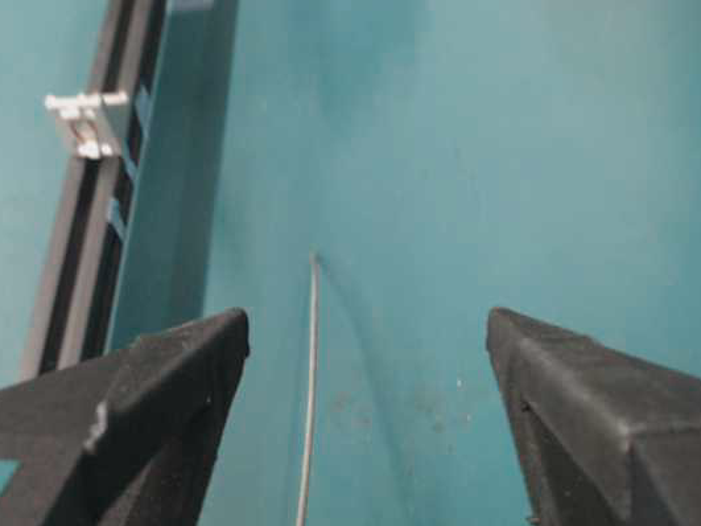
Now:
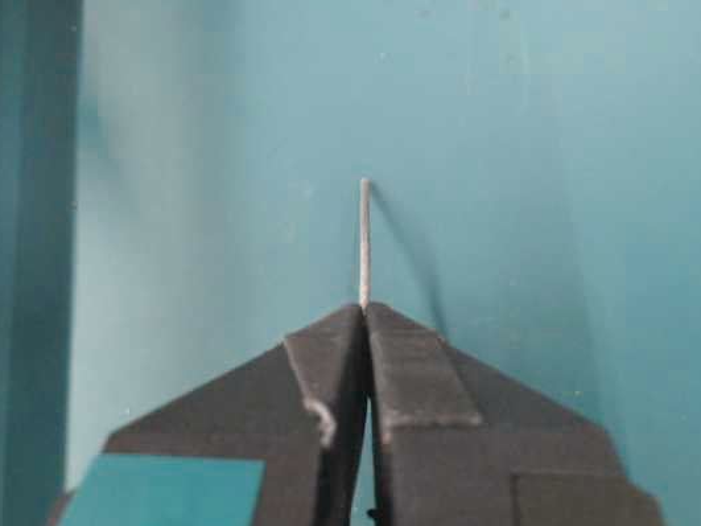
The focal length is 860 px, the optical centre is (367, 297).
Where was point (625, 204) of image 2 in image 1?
[554, 278]
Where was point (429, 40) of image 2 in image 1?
[440, 181]
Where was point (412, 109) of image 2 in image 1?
[427, 218]
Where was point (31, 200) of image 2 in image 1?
[186, 253]
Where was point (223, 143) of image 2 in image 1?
[310, 229]
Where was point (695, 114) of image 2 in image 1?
[598, 231]
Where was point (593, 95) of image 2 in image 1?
[537, 218]
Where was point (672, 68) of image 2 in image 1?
[586, 205]
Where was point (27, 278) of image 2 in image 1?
[180, 297]
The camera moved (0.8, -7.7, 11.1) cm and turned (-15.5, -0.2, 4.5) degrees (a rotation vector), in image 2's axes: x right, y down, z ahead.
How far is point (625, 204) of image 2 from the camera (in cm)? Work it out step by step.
Match in image 1: (554, 278)
Lens distortion: small
Without the rotation = (554, 278) rotated by (15.5, 0.2, -4.5) degrees = (554, 22)
Disparity in y = 22 − 204 = -182 px
Pixels from centre = 22 − 297 = -275 px
Depth = (focal length × move down − pixels from centre × move ahead) ÷ disparity = (860 × (-7.7) − (-275) × 11.1) ÷ (-182) = (-6622 − (-3052.5)) ÷ (-182) = -3569.5 ÷ (-182) = 19.6 cm
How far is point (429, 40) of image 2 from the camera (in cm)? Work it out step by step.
Match in image 1: (440, 181)
Lens distortion: small
Without the rotation = (440, 181) rotated by (15.5, 0.2, -4.5) degrees = (429, -77)
Disparity in y = -77 − 40 = -117 px
Pixels from centre = -77 − 297 = -374 px
Depth = (focal length × move down − pixels from centre × move ahead) ÷ disparity = (860 × (-7.7) − (-374) × 11.1) ÷ (-117) = (-6622 − (-4151.4)) ÷ (-117) = -2470.6 ÷ (-117) = 21.1 cm
